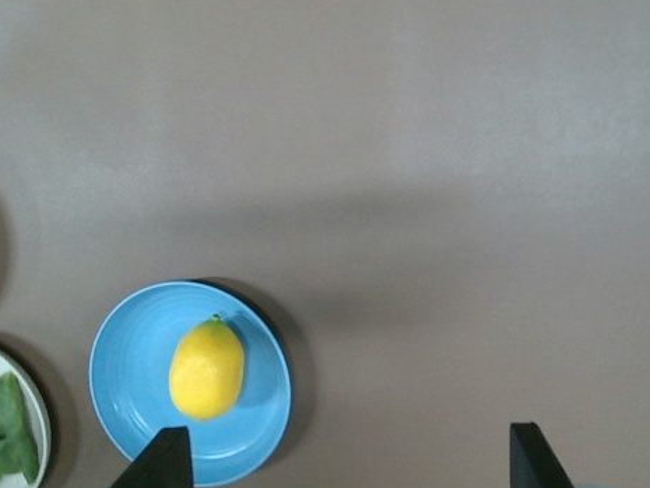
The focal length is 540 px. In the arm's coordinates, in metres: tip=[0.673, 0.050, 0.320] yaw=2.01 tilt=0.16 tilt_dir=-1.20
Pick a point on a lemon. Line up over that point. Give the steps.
Lemon: pixel (208, 358)
Where the gripper would land: (429, 264)
Gap right in the picture ≈ -0.181 m
Gap up in the picture ≈ -0.074 m
Picture right, in the arm's axes = (cos(yaw), sin(yaw)) = (cos(2.01), sin(2.01)) = (-0.425, 0.905)
Picture up, in the arm's axes = (-sin(yaw), cos(yaw)) = (-0.905, -0.425)
Move = gap right × picture right + gap up × picture up = -0.181 × (-0.425, 0.905) + (-0.074) × (-0.905, -0.425) = (0.144, -0.132) m
New position = tip + move = (0.673, 0.050) + (0.144, -0.132) = (0.817, -0.082) m
Distance to move = √(0.144² + (-0.132)²) = 0.195 m
Already lined up (within 0.02 m)? 0.195 ≥ 0.02, so no
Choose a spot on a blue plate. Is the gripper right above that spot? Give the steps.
Blue plate: pixel (140, 333)
Where the gripper would land: (429, 264)
Gap right in the picture ≈ -0.275 m
Gap up in the picture ≈ -0.070 m
Picture right, in the arm's axes = (cos(yaw), sin(yaw)) = (cos(2.01), sin(2.01)) = (-0.425, 0.905)
Picture up, in the arm's axes = (-sin(yaw), cos(yaw)) = (-0.905, -0.425)
Move = gap right × picture right + gap up × picture up = -0.275 × (-0.425, 0.905) + (-0.070) × (-0.905, -0.425) = (0.180, -0.219) m
New position = tip + move = (0.673, 0.050) + (0.180, -0.219) = (0.853, -0.169) m
Distance to move = √(0.180² + (-0.219)²) = 0.283 m
Lined up (within 0.02 m)? 0.283 ≥ 0.02, so no
